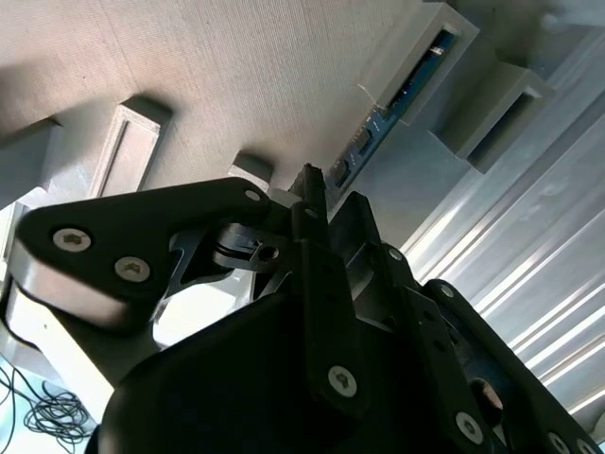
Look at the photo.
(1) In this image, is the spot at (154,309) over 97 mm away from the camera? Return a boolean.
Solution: false
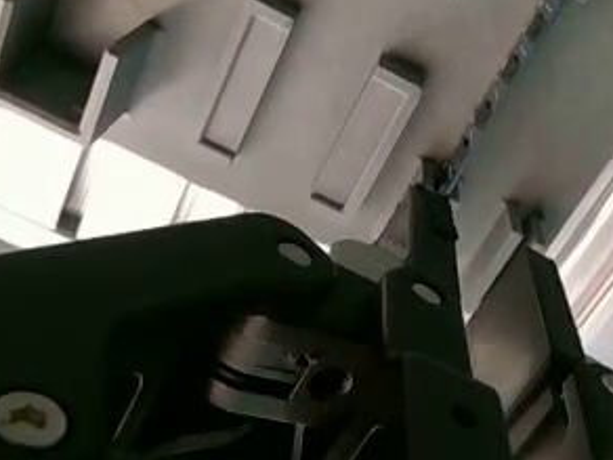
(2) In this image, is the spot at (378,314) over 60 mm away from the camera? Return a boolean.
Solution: true
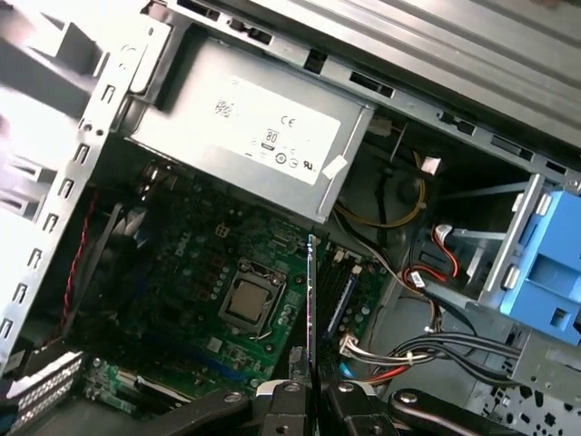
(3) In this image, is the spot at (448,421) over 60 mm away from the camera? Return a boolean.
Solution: true
